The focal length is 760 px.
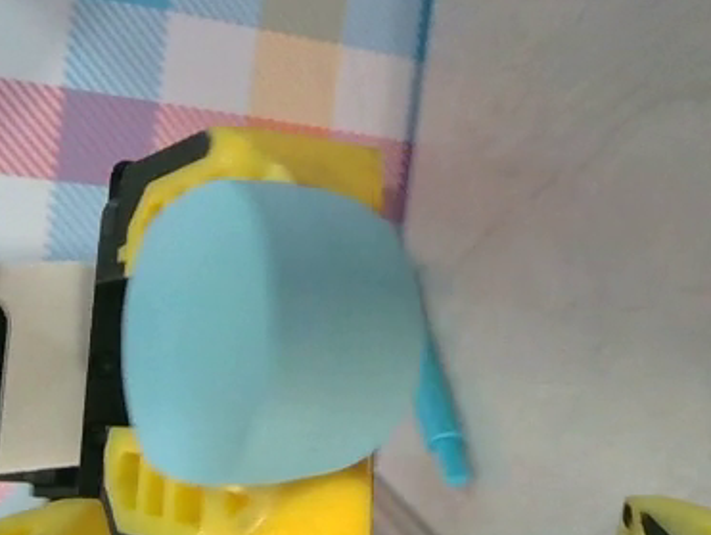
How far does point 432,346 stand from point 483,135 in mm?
190

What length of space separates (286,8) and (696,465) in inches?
22.50

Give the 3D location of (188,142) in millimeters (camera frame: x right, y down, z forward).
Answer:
(-32, -24, 145)

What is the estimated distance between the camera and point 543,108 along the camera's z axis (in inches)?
21.56

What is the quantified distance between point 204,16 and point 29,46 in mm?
164

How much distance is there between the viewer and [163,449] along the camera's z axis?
105 mm

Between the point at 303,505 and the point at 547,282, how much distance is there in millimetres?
434

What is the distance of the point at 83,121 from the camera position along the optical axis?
702 millimetres

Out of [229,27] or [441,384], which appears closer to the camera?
[441,384]

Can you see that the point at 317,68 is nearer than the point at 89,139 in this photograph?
No

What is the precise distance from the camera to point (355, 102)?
79.0 cm

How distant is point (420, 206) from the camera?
73.4cm

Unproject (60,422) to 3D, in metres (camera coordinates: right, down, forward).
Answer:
(-0.072, 0.038, 0.184)

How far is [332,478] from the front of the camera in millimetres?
114

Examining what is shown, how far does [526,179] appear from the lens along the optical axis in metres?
0.562

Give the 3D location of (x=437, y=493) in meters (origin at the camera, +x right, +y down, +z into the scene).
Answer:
(0.070, 0.193, 0.648)

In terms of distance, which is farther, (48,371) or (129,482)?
(48,371)

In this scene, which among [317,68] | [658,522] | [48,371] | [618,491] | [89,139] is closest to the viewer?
[658,522]

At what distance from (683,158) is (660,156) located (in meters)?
0.018

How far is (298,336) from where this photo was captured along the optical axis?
0.281 ft

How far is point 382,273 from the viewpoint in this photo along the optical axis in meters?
0.092

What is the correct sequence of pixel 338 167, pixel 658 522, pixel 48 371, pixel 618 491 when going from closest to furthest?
pixel 658 522
pixel 338 167
pixel 48 371
pixel 618 491

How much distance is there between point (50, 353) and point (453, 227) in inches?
19.98
